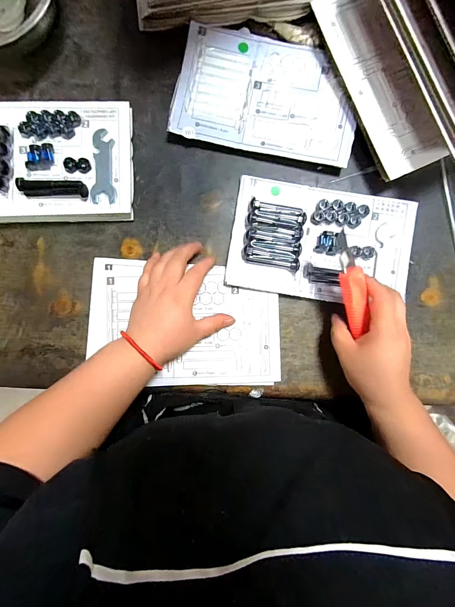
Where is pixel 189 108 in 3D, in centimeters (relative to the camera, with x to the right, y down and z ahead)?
(-5.1, -25.8, 37.9)

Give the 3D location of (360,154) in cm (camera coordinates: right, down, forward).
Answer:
(17.9, -20.0, 38.6)

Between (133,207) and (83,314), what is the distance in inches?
6.27

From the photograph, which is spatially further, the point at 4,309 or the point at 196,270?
the point at 4,309

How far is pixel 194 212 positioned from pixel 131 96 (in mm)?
181

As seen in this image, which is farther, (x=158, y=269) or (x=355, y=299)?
(x=158, y=269)

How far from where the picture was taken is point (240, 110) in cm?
38.2

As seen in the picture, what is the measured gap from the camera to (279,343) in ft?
1.24

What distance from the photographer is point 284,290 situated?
37.6cm

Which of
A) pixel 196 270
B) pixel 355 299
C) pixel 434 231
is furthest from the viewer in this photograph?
pixel 434 231

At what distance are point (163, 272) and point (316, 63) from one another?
1.124 feet

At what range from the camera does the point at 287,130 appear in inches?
14.90

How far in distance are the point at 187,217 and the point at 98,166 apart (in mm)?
127

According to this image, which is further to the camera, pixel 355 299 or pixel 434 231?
pixel 434 231

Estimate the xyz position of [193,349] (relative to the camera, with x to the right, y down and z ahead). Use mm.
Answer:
(-45, 61, 377)

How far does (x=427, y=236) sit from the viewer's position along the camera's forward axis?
388mm

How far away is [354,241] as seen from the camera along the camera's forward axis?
0.38 m

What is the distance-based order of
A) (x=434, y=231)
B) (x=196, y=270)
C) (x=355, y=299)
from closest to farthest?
(x=355, y=299), (x=196, y=270), (x=434, y=231)

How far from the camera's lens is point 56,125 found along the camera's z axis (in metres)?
0.37

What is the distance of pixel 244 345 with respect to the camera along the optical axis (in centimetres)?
37.6

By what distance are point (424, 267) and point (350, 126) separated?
0.693ft

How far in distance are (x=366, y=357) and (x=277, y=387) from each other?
123 millimetres

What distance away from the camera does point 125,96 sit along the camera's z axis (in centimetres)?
39.2
